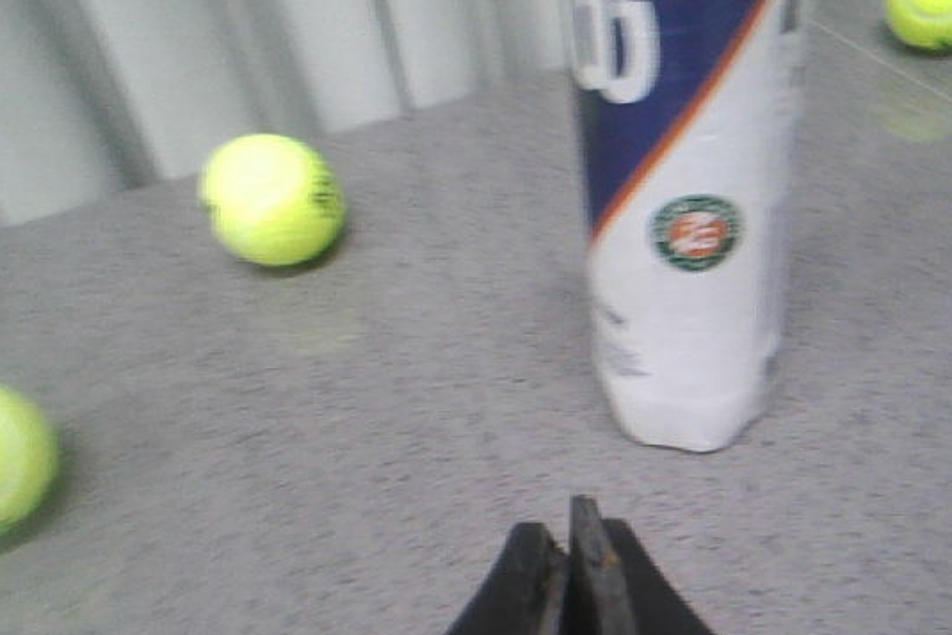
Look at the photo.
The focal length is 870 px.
Based on this photo, what's the distance between the ball located at column 269, row 192 and the can located at column 689, row 77 in centimeters?
=> 28
I'd like to know the width of the ball located at column 269, row 192. (in centimeters)
=> 7
